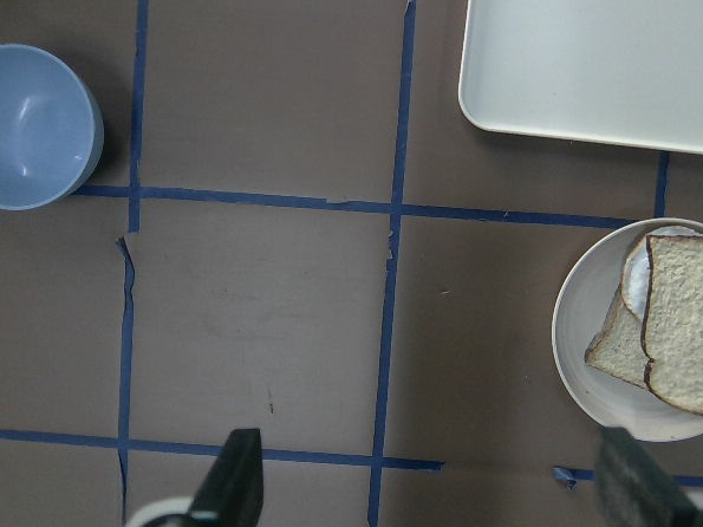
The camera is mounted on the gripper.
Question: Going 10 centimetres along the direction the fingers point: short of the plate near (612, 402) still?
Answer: yes

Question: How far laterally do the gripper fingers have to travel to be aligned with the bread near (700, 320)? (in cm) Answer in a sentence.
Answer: The TCP must translate sideways to align with the bread near (700, 320), by 25.2 centimetres to the right.

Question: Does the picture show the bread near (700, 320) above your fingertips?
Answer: Yes.

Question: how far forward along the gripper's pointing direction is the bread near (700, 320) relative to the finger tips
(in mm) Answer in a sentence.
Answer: The along-axis distance from the fingertips to the bread near (700, 320) works out to 290 millimetres.

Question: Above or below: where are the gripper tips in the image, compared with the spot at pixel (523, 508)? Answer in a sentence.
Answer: In the image, the gripper tips are above the spot at pixel (523, 508).

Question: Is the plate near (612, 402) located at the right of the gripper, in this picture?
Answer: yes

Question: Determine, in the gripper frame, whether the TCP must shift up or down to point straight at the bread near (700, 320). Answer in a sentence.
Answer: In the gripper's frame, pointing straight at the bread near (700, 320) requires the gripper to move down.

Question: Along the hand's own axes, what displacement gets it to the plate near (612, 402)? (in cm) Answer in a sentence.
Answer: The TCP reaches the plate near (612, 402) after a tool-frame translation of 20.1 centimetres to the right, 12.3 centimetres down and 33.2 centimetres forward.

